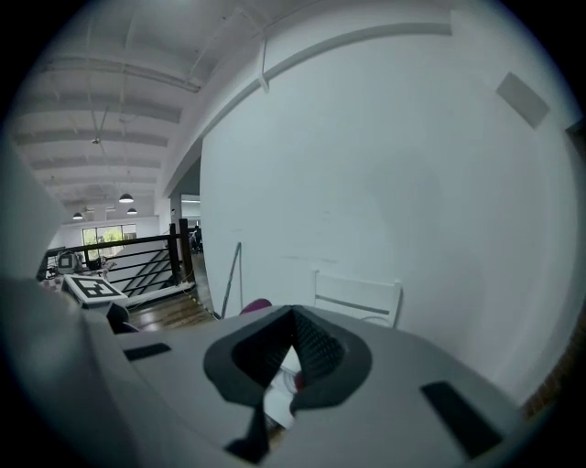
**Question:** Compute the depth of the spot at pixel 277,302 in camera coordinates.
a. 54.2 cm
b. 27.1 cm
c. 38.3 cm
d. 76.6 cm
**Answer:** d.

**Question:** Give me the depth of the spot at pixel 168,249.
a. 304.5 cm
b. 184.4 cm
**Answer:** b.

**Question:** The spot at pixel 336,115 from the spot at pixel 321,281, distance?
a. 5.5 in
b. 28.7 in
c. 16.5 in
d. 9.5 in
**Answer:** b.

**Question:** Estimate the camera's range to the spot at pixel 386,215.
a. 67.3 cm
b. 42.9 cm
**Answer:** b.

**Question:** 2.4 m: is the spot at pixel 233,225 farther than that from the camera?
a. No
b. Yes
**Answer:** a.

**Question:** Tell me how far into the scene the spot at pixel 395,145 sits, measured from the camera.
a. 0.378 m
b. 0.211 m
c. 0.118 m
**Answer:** a.

